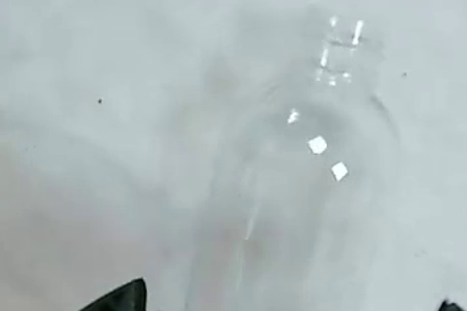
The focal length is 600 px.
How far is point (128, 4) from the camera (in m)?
0.157
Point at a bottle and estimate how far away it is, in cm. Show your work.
Location: (306, 159)
Opposite edges: (200, 222), (368, 266)
Apparent span = √((368 - 200)² + (266 - 222)²) = 174 px
True span ≈ 4.9 cm
Distance = focal length × true span / apparent span = 600 × 4.9 / 174 = 16.9 cm
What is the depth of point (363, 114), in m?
0.157
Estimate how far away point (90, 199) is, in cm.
17.7
